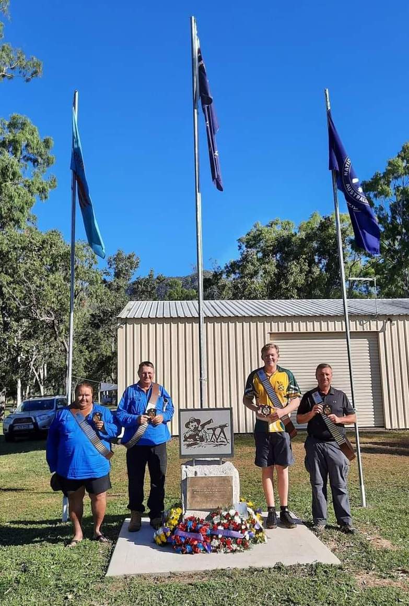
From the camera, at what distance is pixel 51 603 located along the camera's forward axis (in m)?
3.63

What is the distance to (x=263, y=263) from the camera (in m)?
33.5

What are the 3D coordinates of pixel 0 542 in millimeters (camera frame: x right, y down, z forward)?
(-2139, 2515, 5172)

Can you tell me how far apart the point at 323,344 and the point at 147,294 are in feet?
102

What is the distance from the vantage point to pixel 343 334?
14.6 metres

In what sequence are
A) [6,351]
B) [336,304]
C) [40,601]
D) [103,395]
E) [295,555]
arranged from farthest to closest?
[103,395] → [6,351] → [336,304] → [295,555] → [40,601]

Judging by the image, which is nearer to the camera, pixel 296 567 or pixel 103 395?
pixel 296 567

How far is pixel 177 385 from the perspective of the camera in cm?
1358

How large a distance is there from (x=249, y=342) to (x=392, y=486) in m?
6.96

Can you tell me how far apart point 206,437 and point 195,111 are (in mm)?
4487

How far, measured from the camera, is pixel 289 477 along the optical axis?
323 inches

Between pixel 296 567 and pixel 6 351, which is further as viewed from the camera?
pixel 6 351

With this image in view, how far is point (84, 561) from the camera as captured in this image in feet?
14.5

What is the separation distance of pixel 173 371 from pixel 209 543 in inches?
356

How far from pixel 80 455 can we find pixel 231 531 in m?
1.63

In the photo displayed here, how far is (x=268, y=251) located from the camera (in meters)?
33.9

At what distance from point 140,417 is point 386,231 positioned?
2737cm

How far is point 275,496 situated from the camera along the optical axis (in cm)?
695

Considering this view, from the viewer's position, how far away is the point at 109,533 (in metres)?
5.29

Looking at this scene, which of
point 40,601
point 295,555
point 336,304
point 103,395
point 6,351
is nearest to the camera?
point 40,601

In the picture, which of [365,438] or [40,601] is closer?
[40,601]

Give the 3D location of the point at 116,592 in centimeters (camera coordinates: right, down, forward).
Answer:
(-68, 224, 380)

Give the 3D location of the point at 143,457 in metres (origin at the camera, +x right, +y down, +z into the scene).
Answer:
(-0.64, 1.63, 5.17)
